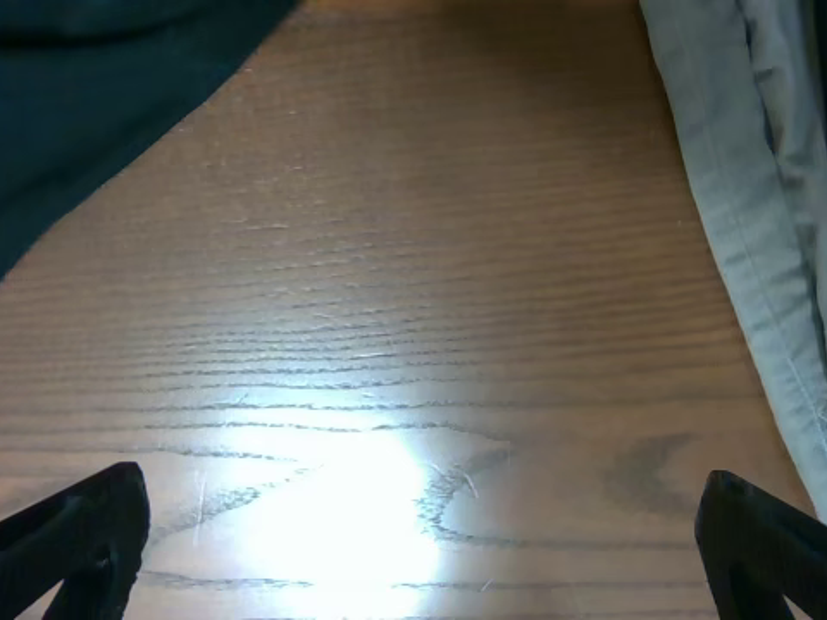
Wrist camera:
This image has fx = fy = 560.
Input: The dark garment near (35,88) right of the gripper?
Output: Nope.
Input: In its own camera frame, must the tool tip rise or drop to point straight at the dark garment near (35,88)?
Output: Up.
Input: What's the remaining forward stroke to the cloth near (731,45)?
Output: 6.3 inches.
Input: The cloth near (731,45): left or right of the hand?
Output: Right.
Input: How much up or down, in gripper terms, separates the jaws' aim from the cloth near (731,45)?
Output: Up 2.9 inches.
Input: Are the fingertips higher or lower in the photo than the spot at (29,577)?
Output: Higher.
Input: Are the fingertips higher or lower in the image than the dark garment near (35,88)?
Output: Lower.
